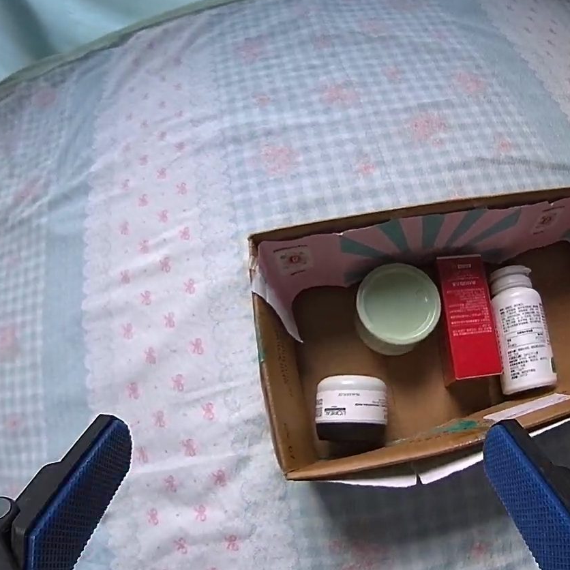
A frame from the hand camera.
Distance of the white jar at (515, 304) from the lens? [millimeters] 315
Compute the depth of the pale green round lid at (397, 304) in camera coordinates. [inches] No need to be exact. 13
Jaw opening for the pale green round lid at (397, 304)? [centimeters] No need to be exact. 7
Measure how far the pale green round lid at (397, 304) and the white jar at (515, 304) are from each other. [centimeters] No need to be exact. 10
